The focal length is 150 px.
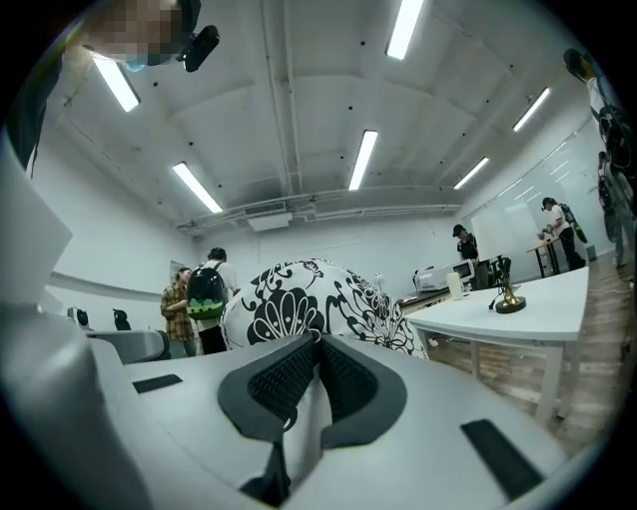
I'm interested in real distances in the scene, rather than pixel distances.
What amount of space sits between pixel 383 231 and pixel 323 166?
227.6 cm

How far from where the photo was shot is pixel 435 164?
324.0cm

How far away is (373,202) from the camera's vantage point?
3.935m

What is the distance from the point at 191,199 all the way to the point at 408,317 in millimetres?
3948

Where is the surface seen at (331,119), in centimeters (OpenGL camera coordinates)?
(22.3, 227.8, -201.7)

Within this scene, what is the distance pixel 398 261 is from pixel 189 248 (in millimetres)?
5411

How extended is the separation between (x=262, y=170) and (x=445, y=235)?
541.7 centimetres

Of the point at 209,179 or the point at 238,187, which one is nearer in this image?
the point at 209,179

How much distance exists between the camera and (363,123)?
2148 millimetres

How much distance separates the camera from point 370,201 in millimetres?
3933

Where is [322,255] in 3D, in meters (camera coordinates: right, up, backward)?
(0.108, -0.025, -3.598)

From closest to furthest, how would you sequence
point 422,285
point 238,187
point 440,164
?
point 422,285 → point 238,187 → point 440,164

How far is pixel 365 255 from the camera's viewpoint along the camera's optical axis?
365.7 cm

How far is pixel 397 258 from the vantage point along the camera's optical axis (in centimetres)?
367.2

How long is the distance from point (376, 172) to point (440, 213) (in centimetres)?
285.0

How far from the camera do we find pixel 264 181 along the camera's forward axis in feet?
9.304

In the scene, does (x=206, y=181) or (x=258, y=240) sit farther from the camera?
(x=258, y=240)

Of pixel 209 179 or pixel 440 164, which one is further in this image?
pixel 440 164

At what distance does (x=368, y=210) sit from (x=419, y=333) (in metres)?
3.132

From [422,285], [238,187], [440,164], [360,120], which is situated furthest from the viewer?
[440,164]

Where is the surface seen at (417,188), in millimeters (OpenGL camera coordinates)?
(3159, 2147, -4059)

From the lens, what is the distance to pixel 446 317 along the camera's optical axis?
22.12 inches

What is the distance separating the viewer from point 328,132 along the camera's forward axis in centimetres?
225.5
